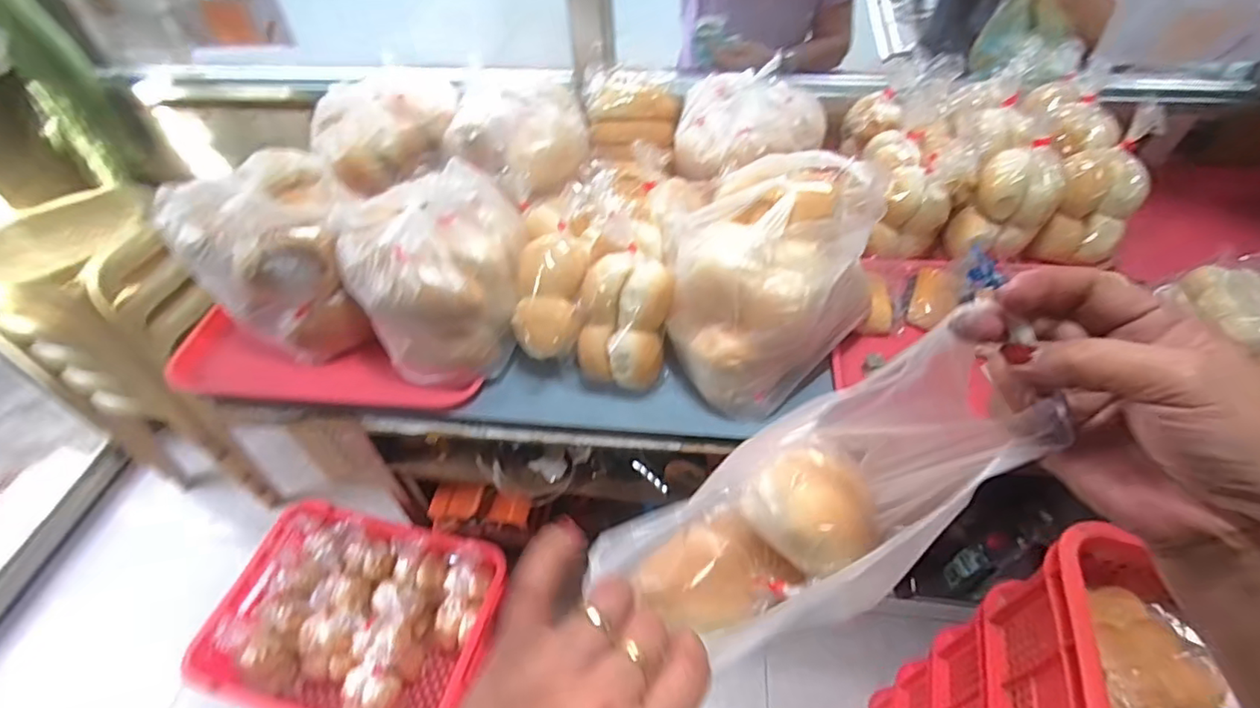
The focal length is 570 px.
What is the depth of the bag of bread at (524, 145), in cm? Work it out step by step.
Edge pixels: (443, 137), (589, 137)
Actual size ≈ 22.3 cm
Size in pixels = 589 − 443 = 146 px
Distance = focal length × actual size / size in pixels = 570 × 22.3 / 146 = 87.1 cm
